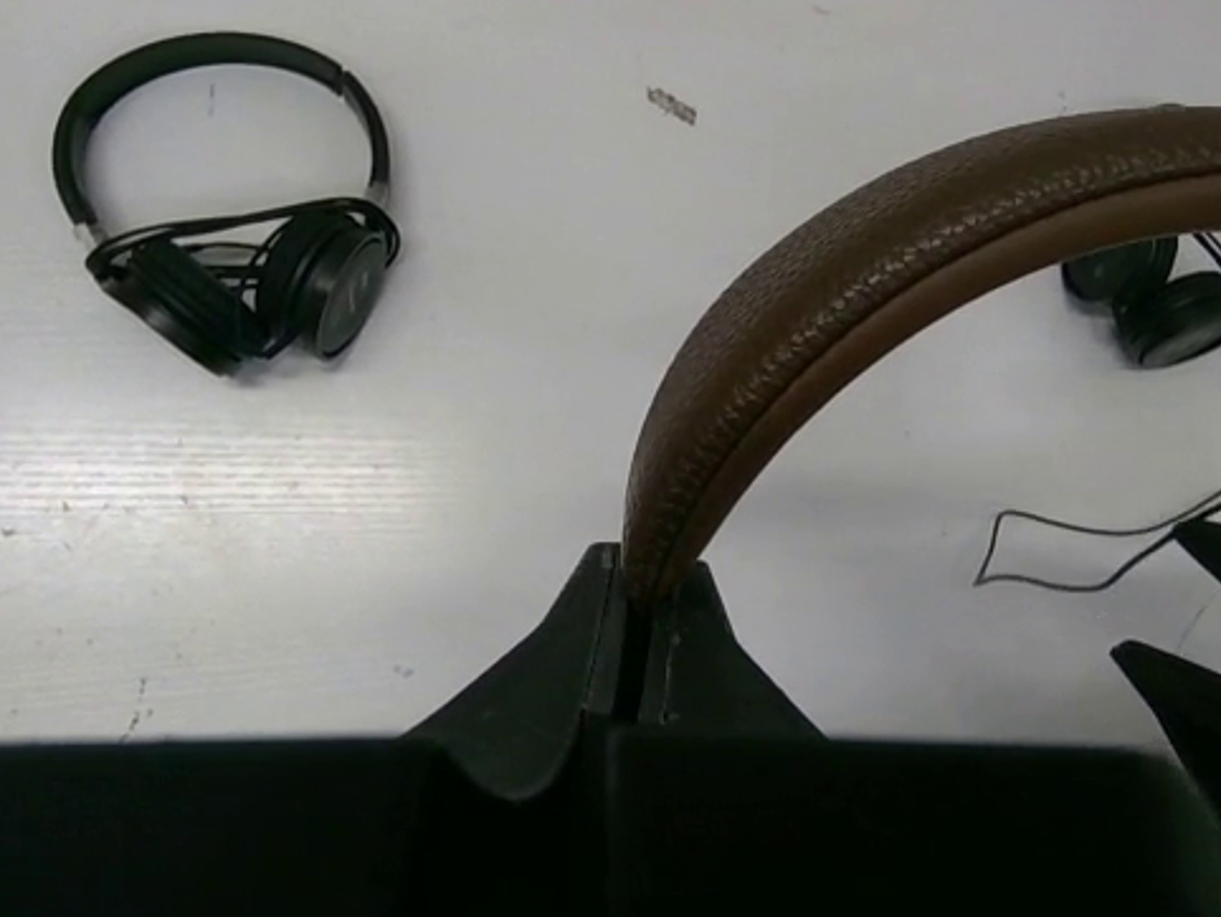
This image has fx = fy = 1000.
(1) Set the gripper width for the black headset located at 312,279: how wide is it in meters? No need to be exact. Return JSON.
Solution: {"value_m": 0.14}
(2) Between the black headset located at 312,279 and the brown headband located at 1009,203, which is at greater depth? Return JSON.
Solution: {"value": "black headset"}
